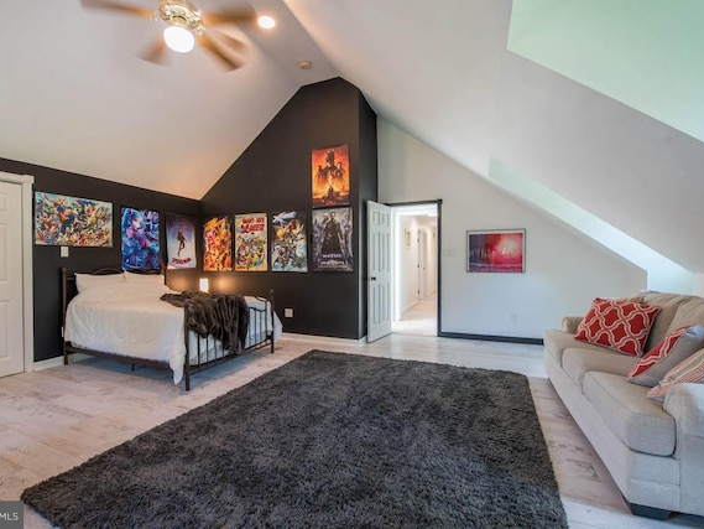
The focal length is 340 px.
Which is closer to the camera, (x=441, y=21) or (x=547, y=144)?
(x=441, y=21)

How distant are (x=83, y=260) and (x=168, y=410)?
2713 millimetres

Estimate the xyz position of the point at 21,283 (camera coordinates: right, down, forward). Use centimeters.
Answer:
(-367, 20, 363)

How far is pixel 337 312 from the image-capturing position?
5011 mm

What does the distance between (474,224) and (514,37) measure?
11.6 ft

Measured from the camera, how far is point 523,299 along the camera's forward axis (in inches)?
199

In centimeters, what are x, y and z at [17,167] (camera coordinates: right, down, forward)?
(-367, -106, 358)

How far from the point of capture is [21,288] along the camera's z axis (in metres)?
3.63

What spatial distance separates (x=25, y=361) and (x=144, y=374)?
1.39 m

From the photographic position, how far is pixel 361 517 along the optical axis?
1619 mm

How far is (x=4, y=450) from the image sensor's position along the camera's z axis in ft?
6.97

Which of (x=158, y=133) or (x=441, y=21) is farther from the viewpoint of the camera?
(x=158, y=133)

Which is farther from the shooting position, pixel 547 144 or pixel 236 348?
pixel 236 348

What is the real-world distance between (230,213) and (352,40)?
3.47 meters

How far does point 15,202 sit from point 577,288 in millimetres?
6896

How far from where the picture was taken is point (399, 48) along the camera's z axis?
9.17ft

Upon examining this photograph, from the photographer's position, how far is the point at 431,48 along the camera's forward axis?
8.18 feet

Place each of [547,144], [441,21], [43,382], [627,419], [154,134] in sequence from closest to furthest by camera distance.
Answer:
[627,419] → [441,21] → [547,144] → [43,382] → [154,134]

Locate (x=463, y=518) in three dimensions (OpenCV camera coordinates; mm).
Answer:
(513, 1179, 1630)

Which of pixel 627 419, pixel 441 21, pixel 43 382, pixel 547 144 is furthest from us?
pixel 43 382

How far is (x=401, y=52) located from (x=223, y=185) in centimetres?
395

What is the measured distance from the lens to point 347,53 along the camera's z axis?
11.8ft

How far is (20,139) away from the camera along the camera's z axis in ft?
11.1
